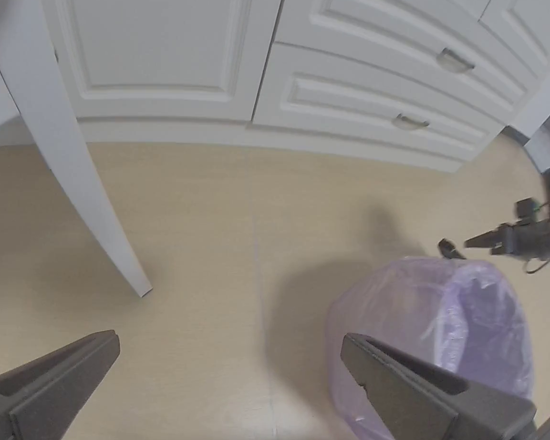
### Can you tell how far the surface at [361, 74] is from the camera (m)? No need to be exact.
About 0.45 metres from the camera.

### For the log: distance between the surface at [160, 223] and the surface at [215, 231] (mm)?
106 millimetres

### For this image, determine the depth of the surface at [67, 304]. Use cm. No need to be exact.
The surface at [67, 304] sits about 30 centimetres away.

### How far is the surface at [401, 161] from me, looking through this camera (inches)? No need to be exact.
29 inches, roughly.

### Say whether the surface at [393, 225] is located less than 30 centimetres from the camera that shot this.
No

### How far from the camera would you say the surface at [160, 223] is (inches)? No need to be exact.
I'd estimate 17 inches.

